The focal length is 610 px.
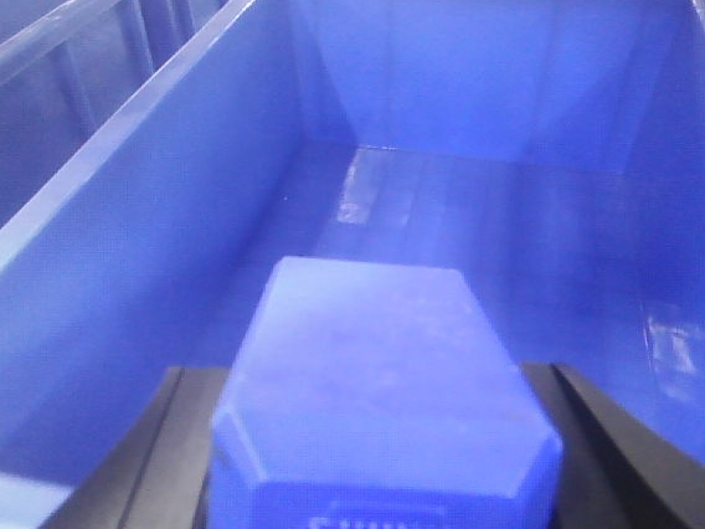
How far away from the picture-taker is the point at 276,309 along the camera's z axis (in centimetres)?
10.1

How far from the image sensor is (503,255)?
488 mm

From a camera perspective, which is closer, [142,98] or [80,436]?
[80,436]

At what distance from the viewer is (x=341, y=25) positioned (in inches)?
21.01

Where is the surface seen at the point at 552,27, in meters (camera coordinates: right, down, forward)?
(0.163, -0.193, 0.492)

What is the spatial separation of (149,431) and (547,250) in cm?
44.5

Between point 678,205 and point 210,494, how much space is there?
0.41 m

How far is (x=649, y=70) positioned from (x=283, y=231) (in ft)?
1.07

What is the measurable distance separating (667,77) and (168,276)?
15.74 inches

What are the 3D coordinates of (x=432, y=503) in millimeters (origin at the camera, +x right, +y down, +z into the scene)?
(8, 25, 64)

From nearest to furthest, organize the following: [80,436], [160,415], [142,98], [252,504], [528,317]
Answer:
[252,504] < [160,415] < [80,436] < [142,98] < [528,317]

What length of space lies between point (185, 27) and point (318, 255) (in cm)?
30.4

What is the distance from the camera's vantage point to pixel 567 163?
22.17 inches

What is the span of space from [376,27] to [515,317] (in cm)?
27.6

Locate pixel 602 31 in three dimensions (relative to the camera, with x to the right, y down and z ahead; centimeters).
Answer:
(20.1, -18.7, 48.5)

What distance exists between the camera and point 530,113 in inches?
21.30

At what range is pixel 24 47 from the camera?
42.4cm

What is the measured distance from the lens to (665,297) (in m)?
0.41

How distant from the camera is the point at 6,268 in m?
0.26

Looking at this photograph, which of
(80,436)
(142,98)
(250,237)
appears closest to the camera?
(80,436)

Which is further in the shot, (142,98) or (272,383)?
(142,98)

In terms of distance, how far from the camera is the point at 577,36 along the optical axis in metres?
0.49

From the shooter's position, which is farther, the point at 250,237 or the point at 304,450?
the point at 250,237
